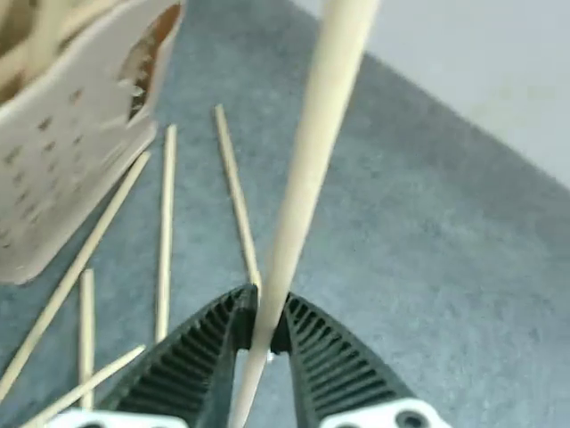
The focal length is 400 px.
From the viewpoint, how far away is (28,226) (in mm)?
193

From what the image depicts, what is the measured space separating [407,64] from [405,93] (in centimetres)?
3.2

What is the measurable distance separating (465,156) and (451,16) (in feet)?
0.485

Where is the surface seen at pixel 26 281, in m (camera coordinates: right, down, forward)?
(-0.155, 0.038, 0.230)

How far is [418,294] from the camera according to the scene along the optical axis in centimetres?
35.0

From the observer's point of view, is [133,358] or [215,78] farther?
[215,78]

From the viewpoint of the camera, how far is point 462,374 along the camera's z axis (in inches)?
13.24

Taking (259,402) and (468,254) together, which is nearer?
(259,402)

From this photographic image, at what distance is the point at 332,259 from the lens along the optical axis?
32.3cm

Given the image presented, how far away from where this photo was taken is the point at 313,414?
7.9 cm

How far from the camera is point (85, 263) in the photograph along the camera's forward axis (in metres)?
0.244

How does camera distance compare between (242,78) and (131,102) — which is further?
(242,78)

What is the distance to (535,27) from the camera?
0.348 metres

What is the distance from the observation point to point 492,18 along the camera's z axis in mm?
353

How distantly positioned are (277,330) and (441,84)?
38.1 cm

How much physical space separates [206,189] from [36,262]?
0.379ft

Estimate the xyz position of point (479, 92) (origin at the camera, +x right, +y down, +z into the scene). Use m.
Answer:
(0.187, -0.126, 0.416)

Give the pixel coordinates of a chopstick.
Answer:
[307,178]
